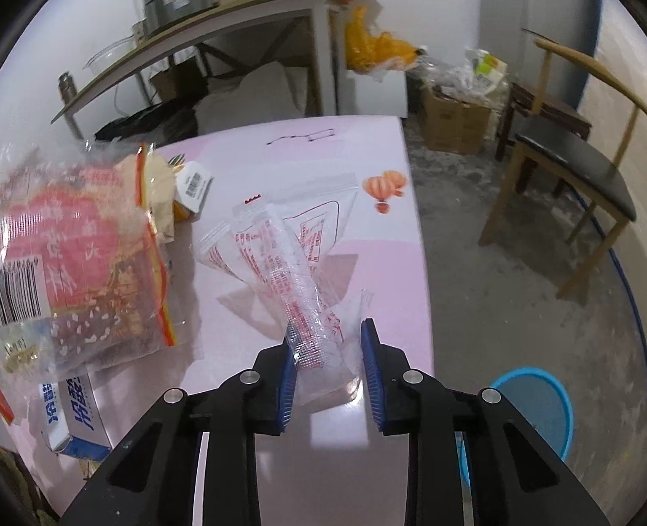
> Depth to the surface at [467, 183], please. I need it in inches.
36.1 inches.
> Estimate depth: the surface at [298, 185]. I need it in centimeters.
24.4 centimeters.
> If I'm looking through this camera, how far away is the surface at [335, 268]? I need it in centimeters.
18.5 centimeters.
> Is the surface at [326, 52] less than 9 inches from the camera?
No.
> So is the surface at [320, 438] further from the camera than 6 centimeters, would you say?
Yes.
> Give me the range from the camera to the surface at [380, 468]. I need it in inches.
4.1 inches.
